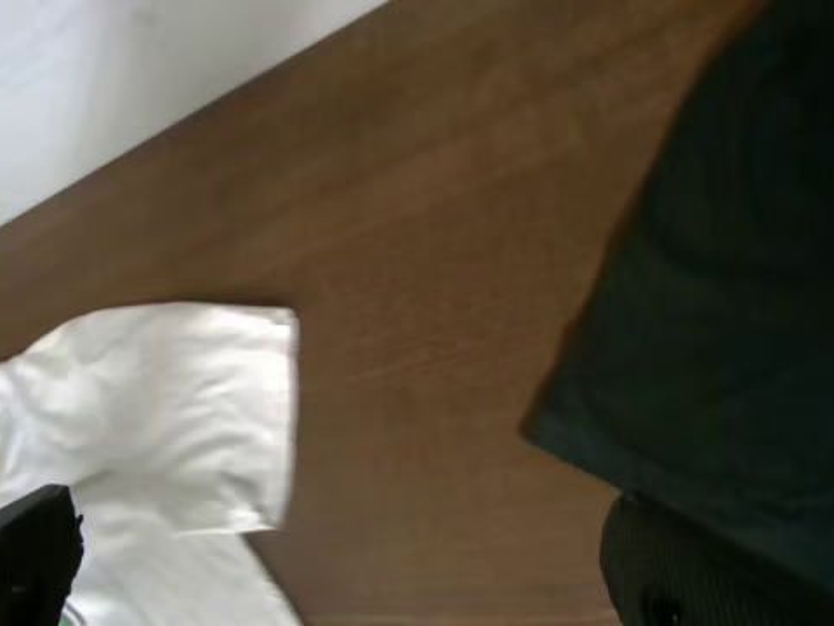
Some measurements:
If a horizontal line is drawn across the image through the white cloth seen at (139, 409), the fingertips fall below it.
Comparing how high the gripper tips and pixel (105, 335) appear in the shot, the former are lower.
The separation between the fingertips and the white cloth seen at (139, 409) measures 0.400m.
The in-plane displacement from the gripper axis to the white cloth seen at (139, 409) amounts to 0.165m left and 0.191m down.
